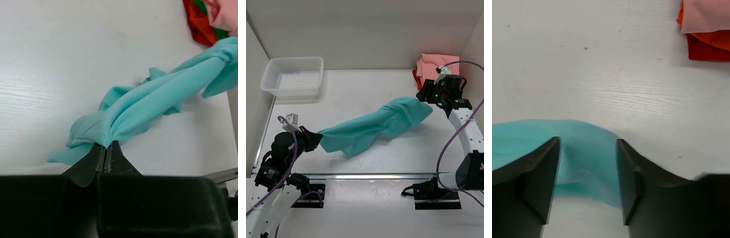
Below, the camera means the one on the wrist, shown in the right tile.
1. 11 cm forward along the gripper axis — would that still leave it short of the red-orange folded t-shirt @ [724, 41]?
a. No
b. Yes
b. Yes
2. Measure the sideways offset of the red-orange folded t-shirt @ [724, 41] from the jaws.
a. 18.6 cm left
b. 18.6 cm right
b. 18.6 cm right
